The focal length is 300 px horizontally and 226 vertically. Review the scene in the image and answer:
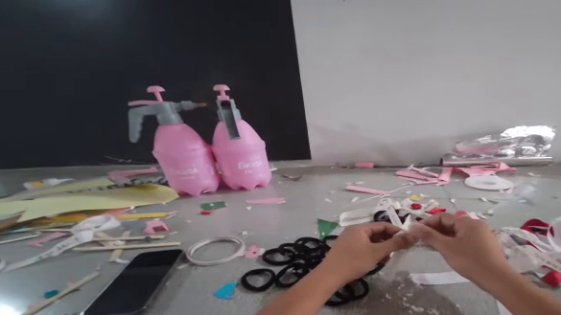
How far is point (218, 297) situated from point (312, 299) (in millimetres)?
173

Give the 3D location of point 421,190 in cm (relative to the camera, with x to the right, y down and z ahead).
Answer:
(34.8, 10.1, 70.4)

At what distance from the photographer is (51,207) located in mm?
857

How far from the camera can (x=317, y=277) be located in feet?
0.94

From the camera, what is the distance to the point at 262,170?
0.85 metres

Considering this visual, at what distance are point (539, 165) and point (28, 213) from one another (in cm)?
138.6

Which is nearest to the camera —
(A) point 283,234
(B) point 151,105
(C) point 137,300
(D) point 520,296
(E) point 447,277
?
(D) point 520,296

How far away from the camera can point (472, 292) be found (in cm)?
31.1

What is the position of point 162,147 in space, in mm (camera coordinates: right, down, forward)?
(-271, -22, 826)

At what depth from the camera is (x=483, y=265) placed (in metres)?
0.26

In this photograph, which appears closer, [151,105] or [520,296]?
[520,296]

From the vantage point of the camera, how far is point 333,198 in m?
0.71

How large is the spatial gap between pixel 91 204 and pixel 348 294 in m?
0.75

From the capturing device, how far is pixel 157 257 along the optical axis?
0.49 m

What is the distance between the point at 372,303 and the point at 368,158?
0.73 m

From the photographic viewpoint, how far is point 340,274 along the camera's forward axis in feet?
0.95

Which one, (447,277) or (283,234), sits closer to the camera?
(447,277)

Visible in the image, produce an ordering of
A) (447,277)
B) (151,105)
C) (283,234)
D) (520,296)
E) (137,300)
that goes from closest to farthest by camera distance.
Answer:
(520,296) < (447,277) < (137,300) < (283,234) < (151,105)

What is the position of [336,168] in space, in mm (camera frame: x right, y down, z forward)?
(181, 45, 981)

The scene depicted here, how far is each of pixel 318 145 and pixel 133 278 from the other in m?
0.74

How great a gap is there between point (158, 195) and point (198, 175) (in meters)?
0.15

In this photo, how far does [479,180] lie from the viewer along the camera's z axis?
728mm
